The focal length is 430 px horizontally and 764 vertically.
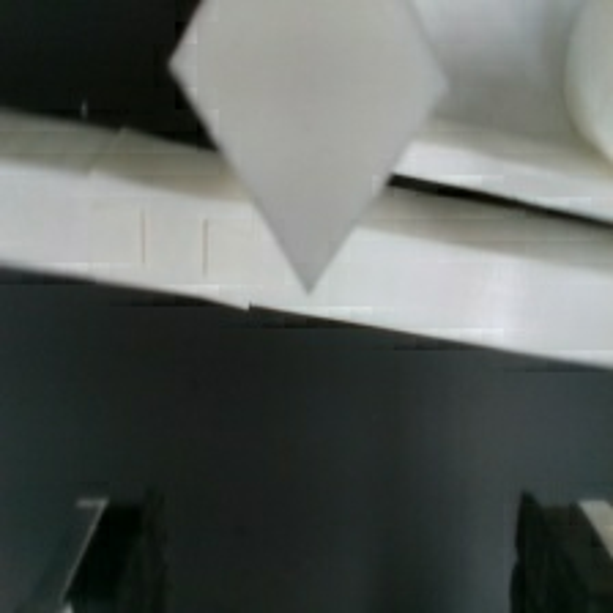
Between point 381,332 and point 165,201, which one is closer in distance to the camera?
point 165,201

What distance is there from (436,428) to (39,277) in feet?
0.570

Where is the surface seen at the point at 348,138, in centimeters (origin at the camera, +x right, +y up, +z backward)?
(0.6, 1.5, -6.9)

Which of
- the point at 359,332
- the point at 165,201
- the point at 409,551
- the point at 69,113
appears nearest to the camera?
the point at 165,201

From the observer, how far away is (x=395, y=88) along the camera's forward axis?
67 mm

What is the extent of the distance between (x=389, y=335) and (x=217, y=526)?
99 mm

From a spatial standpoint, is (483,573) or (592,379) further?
(483,573)

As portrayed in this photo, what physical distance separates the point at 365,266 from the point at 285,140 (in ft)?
0.267

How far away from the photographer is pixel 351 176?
0.071m

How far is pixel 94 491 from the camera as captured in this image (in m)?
0.202

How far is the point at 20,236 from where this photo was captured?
5.42 inches

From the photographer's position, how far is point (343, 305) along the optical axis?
0.490 feet

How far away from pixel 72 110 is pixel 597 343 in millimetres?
198

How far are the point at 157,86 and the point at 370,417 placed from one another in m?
0.119

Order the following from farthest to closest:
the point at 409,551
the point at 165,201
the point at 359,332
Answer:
the point at 409,551
the point at 359,332
the point at 165,201

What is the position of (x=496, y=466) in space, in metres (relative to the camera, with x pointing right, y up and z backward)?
(0.090, -0.045, -0.210)

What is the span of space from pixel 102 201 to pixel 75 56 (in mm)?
39

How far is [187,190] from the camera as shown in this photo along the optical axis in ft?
0.456

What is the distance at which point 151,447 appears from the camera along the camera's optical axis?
0.647 ft

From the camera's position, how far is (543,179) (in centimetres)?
14.4

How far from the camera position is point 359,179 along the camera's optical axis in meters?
0.071

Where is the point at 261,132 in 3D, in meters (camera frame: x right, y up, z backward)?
(-0.008, 0.015, -0.068)

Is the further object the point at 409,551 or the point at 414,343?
the point at 409,551
